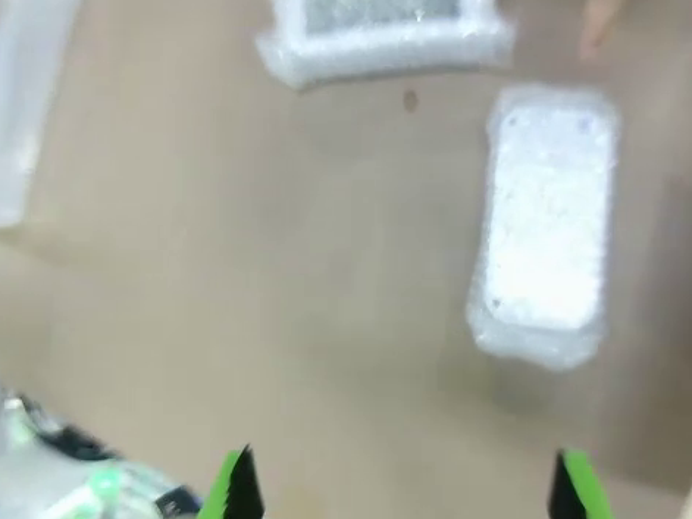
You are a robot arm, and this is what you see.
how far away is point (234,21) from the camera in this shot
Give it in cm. 42.5cm.
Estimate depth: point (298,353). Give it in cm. 40.3cm.
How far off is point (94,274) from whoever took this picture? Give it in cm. 46.6cm.
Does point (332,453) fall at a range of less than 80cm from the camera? Yes.
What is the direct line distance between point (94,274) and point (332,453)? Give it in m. 0.275m.
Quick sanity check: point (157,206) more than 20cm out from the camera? Yes.
